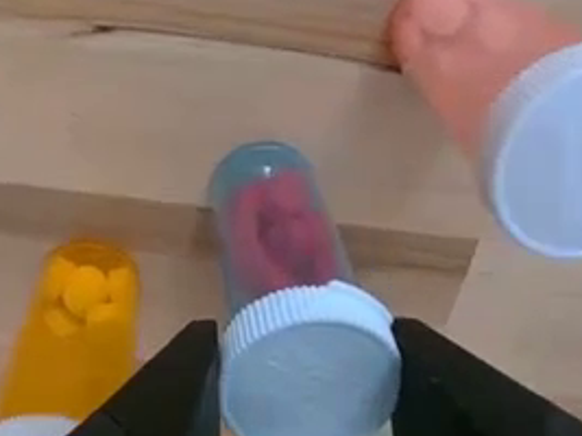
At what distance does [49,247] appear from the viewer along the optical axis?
0.153m

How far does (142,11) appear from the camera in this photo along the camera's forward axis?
5.14 inches

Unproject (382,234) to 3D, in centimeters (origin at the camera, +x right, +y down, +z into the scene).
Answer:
(2.1, 0.4, 16.3)

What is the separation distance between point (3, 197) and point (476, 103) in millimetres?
99

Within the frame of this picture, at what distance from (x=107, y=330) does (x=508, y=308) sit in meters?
0.099

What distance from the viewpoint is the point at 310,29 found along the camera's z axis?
137mm

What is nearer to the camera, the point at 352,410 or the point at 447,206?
the point at 352,410

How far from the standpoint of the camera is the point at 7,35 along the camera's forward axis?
129mm

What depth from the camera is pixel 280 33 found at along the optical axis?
0.136 metres

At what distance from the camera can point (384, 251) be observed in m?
0.165

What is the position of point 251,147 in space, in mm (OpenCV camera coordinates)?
(-8, -15, 146)

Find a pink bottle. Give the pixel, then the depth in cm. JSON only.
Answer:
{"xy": [559, 112], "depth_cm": 8.1}

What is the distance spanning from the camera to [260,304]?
0.317 feet

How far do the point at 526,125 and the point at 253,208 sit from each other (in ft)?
0.200

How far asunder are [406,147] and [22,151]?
3.15 inches

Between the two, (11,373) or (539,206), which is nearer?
(539,206)

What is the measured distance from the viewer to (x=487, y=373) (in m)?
0.085

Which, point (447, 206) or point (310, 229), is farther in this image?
point (447, 206)
